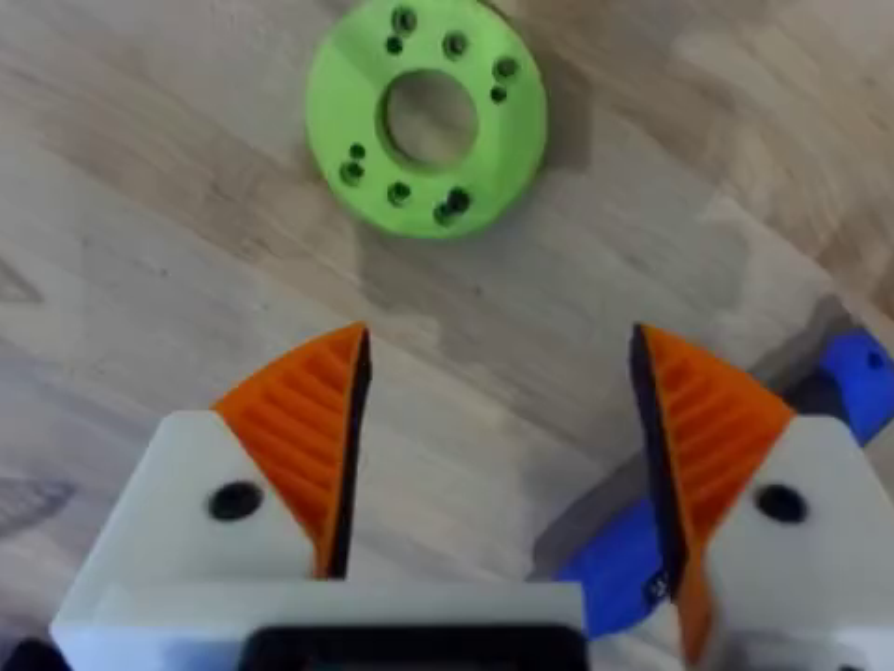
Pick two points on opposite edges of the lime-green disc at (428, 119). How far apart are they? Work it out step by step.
Physical span ≈ 8.7 cm
Edges: (308, 119), (546, 119)
Span in the image = 546 - 308 = 238 px
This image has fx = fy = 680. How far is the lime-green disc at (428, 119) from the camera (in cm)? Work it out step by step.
Depth = focal length × physical span / span in the image = 680 × 8.7 / 238 = 24.9 cm
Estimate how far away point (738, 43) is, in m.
0.259
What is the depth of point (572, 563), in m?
0.343
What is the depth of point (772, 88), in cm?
26.7
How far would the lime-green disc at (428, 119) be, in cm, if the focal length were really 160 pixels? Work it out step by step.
Depth = focal length × physical span / span in the image = 160 × 8.7 / 238 = 5.8 cm
